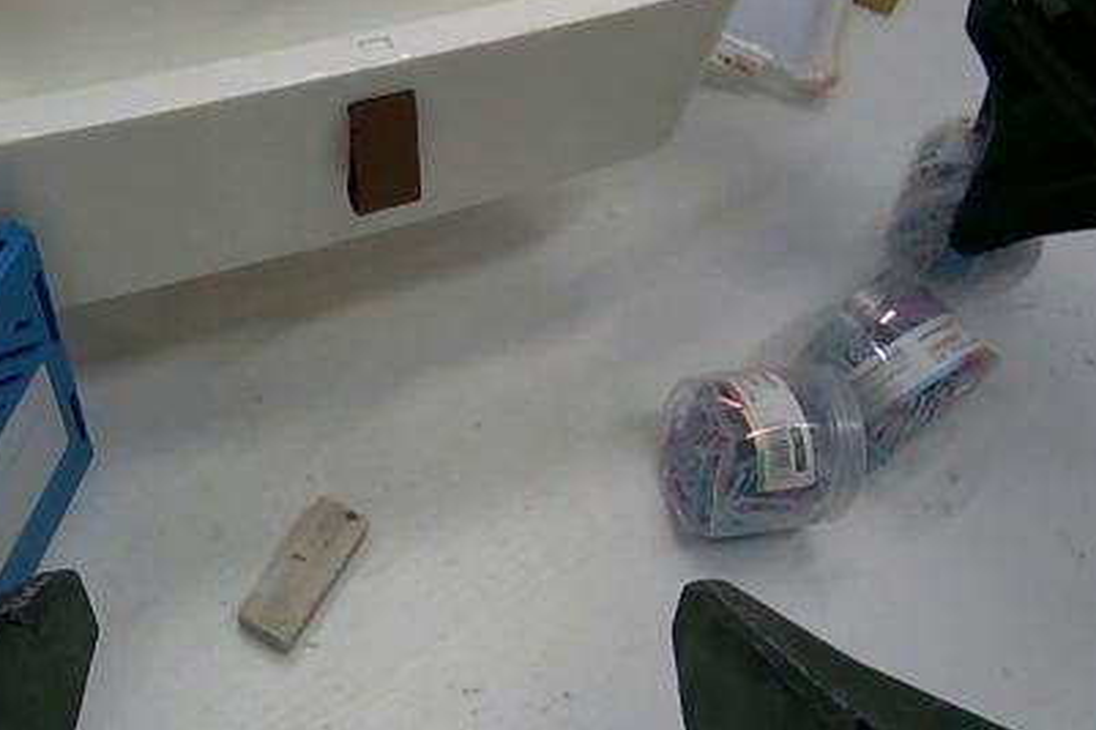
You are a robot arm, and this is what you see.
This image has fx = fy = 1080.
Question: I'm curious how long the small pale rectangular block at pixel (323, 539) is.
Answer: around 5.5 centimeters

Question: Determine the physical width of the small pale rectangular block at pixel (323, 539).
Answer: around 2.3 centimeters

Question: 4 centimeters: is the small brown drawer handle wider than that?
Answer: no

Question: Depth-wise, which is further back, the small brown drawer handle or the small pale rectangular block at pixel (323, 539)?
Answer: the small pale rectangular block

